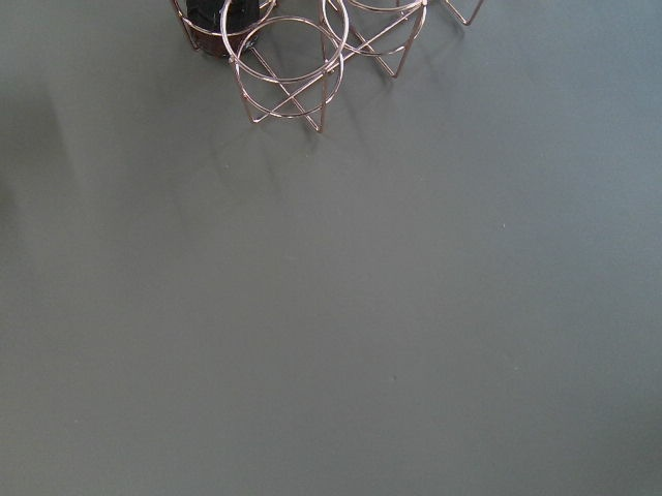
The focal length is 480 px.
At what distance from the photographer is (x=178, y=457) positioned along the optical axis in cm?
40.3

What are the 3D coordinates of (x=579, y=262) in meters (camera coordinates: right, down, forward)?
(0.227, 0.011, 0.440)

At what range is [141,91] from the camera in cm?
44.2

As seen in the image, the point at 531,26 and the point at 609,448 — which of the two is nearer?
the point at 609,448

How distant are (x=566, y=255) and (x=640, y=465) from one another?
19.4 cm

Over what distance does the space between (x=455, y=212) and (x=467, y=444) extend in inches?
8.05

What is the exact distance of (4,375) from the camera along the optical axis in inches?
15.97

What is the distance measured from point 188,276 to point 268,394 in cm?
12.4

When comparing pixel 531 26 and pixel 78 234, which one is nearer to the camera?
pixel 78 234

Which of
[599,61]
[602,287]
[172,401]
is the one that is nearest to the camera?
[172,401]

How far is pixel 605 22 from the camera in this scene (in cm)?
47.2

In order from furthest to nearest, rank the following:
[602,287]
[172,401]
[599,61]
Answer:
[599,61] → [602,287] → [172,401]

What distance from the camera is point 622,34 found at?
18.53 inches

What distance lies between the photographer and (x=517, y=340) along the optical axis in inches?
16.87

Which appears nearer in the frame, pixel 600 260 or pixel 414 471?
pixel 414 471

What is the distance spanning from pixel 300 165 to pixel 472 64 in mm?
192

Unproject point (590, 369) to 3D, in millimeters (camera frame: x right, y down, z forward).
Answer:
(230, 106, 428)

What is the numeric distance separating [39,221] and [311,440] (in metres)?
0.30

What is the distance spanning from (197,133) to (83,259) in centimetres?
15.0

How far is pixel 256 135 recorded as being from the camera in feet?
1.45

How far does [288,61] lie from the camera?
451mm

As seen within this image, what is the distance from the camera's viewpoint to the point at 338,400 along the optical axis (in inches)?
16.33

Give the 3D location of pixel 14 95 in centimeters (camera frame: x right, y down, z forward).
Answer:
(-28.9, -14.2, 43.6)
